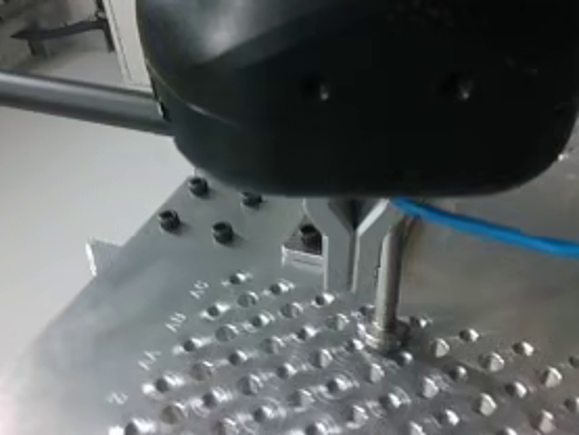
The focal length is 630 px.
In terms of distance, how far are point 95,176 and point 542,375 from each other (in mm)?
1518

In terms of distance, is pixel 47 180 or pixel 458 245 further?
pixel 47 180

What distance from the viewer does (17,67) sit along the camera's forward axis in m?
2.108

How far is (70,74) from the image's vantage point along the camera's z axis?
204.6cm

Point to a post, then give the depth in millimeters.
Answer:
(387, 283), 225 millimeters

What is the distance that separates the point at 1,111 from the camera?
6.310ft

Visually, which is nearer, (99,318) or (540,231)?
(99,318)

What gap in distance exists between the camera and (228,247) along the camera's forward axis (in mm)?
296

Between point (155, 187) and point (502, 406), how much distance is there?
1420 millimetres

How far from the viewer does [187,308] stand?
0.266 meters

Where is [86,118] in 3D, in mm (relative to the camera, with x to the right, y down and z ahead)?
(-156, -76, 496)

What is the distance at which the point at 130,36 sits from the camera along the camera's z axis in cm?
182.6

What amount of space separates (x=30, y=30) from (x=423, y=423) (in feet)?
7.155

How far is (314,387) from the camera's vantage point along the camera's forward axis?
0.229 metres

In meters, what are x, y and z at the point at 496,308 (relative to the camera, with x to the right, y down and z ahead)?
(0.084, 0.037, 0.255)

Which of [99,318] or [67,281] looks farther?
[67,281]

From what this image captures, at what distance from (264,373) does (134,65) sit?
1782mm

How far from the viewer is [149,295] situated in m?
0.274
